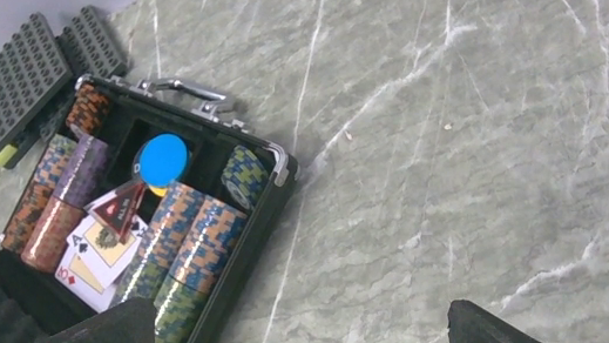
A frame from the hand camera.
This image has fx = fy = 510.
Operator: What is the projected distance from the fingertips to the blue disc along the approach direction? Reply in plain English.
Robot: Approx. 26.8 cm.
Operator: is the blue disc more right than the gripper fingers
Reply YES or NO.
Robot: NO
